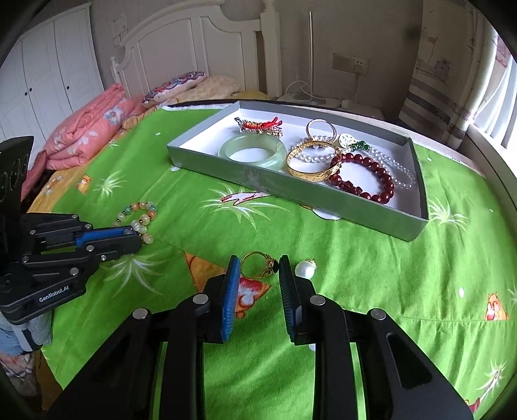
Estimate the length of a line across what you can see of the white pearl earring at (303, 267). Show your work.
True size ≈ 1.4 cm
Edge pixels: (296, 265), (315, 271)
Apparent size = √((315 − 296)² + (271 − 265)²) = 20 px
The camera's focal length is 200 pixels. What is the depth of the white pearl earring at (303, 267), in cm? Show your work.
Distance = focal length × true size ÷ apparent size = 200 × 1.4 ÷ 20 = 14.0 cm
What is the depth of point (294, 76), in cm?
82.8
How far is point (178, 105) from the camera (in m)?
0.46
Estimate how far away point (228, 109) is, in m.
0.30
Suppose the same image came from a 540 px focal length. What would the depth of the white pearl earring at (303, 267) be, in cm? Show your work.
Distance = focal length × true size ÷ apparent size = 540 × 1.4 ÷ 20 = 37.8 cm
